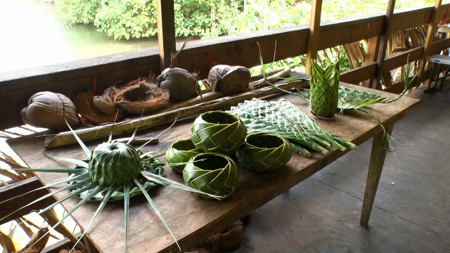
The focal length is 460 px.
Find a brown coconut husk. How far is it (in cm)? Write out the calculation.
Location: (179, 81)
Edges: (171, 55), (186, 99)
Apparent size = √((186 − 171)² + (99 − 55)²) = 46 px
Real size ≈ 24.4 cm
Distance = focal length × real size / apparent size = 460 × 24.4 / 46 = 244.0 cm
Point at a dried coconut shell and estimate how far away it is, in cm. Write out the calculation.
Location: (50, 111)
Edges: (22, 109), (77, 113)
Apparent size = √((77 − 22)² + (113 − 109)²) = 55 px
Real size ≈ 24.9 cm
Distance = focal length × real size / apparent size = 460 × 24.9 / 55 = 208.3 cm
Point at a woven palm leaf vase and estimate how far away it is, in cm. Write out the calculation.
Location: (324, 89)
Edges: (323, 118), (325, 68)
Apparent size = √((325 − 323)² + (118 − 68)²) = 50 px
Real size ≈ 25.2 cm
Distance = focal length × real size / apparent size = 460 × 25.2 / 50 = 231.8 cm
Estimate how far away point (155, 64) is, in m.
2.64
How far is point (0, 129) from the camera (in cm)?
217.6
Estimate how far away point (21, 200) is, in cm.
210.8
